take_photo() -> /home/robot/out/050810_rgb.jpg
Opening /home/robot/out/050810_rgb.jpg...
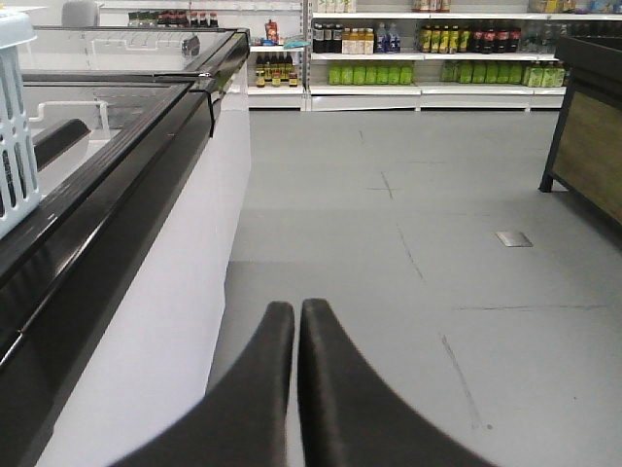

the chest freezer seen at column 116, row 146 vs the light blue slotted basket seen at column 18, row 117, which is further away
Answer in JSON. {"value": "chest freezer"}
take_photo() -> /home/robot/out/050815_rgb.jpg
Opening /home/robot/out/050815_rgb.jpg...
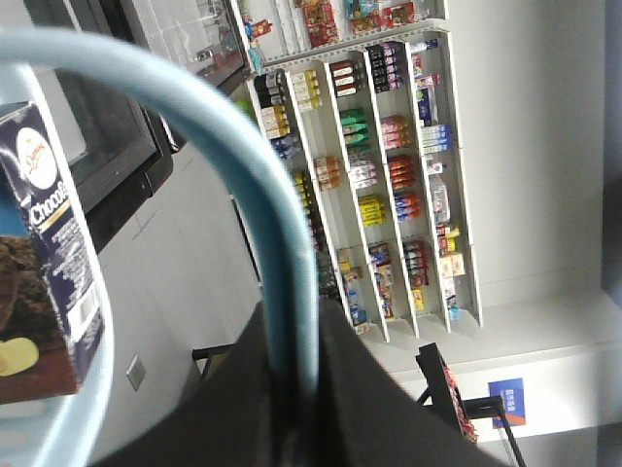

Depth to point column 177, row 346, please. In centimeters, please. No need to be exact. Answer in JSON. {"value_cm": 258}
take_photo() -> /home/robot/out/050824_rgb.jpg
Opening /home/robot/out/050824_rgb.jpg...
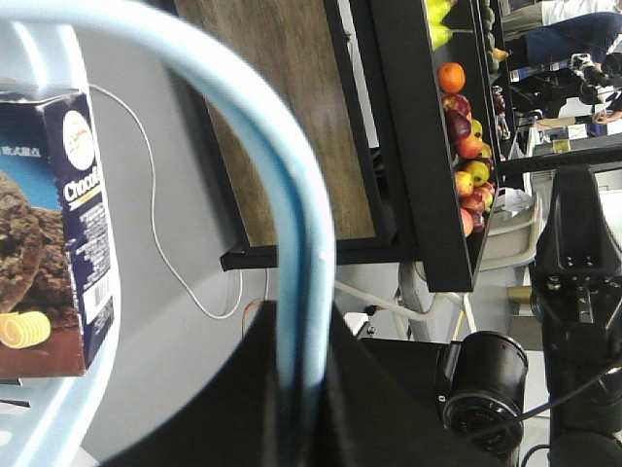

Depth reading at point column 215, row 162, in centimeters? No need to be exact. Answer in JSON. {"value_cm": 151}
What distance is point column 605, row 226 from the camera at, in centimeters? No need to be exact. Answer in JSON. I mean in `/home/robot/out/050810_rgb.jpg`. {"value_cm": 217}
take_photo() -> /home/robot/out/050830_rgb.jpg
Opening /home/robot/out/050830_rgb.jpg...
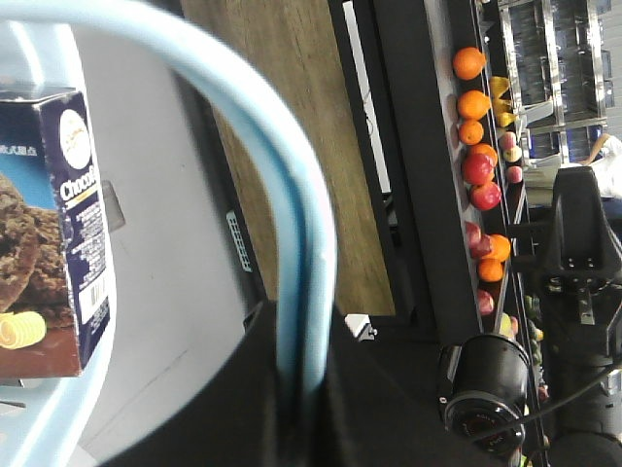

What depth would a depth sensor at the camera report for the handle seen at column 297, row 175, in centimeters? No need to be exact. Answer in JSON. {"value_cm": 8}
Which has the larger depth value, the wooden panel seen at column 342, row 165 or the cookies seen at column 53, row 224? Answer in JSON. {"value": "wooden panel"}
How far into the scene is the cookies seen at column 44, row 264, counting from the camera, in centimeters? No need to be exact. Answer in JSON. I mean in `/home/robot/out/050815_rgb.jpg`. {"value_cm": 21}
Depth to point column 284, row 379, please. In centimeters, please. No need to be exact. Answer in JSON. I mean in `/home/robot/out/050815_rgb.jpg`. {"value_cm": 8}
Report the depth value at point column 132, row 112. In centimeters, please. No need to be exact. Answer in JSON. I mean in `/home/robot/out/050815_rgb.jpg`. {"value_cm": 69}
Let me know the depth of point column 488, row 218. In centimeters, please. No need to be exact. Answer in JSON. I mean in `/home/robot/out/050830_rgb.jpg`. {"value_cm": 156}
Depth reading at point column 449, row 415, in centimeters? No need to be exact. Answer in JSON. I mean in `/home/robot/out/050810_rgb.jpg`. {"value_cm": 125}
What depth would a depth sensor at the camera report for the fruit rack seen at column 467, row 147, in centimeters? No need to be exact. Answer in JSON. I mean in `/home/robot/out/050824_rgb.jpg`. {"value_cm": 139}
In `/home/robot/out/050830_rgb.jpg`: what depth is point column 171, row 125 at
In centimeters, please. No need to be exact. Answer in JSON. {"value_cm": 136}
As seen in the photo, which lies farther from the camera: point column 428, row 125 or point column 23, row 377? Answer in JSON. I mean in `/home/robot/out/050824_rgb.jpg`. {"value": "point column 428, row 125"}
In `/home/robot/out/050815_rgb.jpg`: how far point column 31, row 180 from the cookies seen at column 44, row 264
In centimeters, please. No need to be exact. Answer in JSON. {"value_cm": 4}
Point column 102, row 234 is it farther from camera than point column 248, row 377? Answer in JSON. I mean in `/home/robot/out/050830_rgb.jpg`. {"value": true}
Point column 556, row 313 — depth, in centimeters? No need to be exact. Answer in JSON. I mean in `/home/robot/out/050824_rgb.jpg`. {"value_cm": 35}
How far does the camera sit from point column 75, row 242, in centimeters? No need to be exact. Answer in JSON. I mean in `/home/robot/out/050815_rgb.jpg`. {"value_cm": 23}
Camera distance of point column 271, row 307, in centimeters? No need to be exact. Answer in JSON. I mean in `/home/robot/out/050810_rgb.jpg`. {"value_cm": 10}
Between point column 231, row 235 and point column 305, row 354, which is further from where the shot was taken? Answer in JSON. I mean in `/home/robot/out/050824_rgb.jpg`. {"value": "point column 231, row 235"}
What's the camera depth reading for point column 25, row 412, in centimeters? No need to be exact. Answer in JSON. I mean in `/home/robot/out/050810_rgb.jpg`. {"value_cm": 27}
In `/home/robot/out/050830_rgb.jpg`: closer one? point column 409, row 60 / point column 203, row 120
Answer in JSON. {"value": "point column 409, row 60"}
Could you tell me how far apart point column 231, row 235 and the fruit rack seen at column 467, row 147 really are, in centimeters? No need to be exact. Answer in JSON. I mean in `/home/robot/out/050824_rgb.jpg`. {"value_cm": 79}
